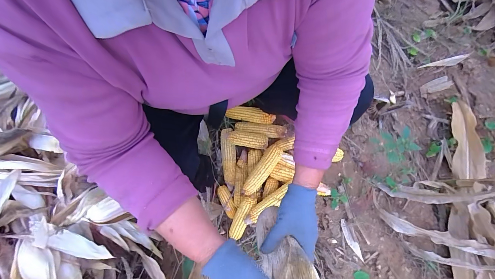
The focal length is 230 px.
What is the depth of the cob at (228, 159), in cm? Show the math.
Endpoints: (226, 128), (231, 189)
Real span ≈ 20.7 cm
Span in the image = √((231 − 226)² + (189 − 128)²) = 61 px
Depth = focal length × real span ÷ span in the image = 230 × 20.7 ÷ 61 = 78.0 cm
